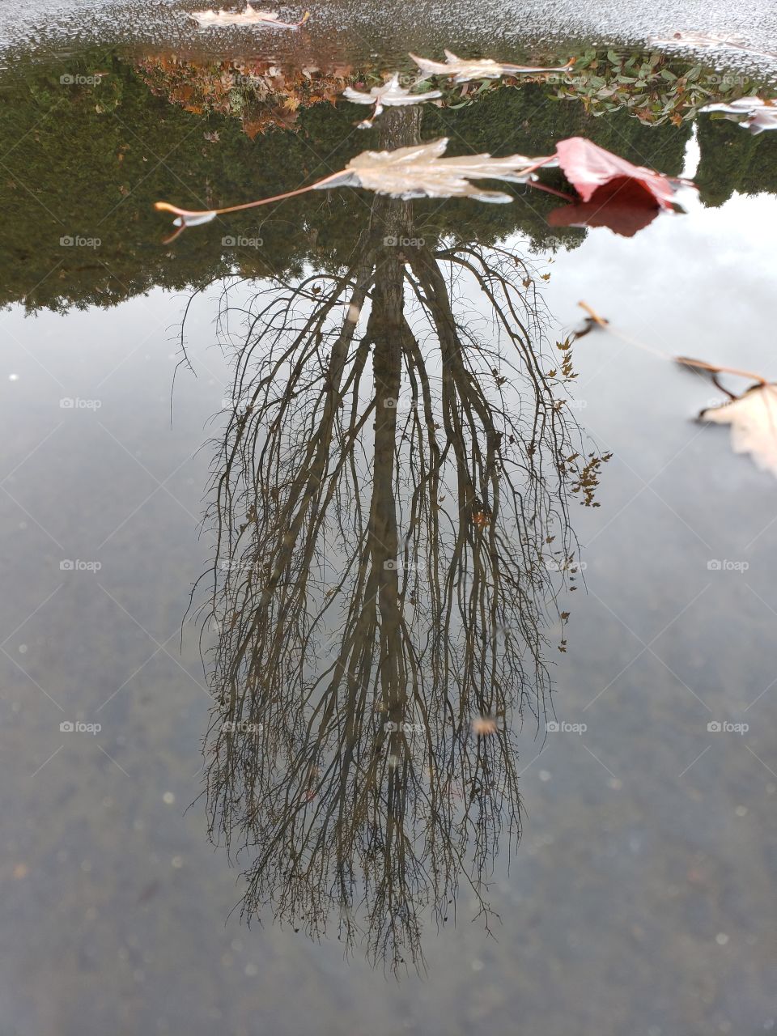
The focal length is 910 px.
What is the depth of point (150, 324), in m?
0.36
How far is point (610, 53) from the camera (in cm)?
55.5
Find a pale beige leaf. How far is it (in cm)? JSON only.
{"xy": [432, 172], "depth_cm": 41.9}
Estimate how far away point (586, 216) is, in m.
0.41
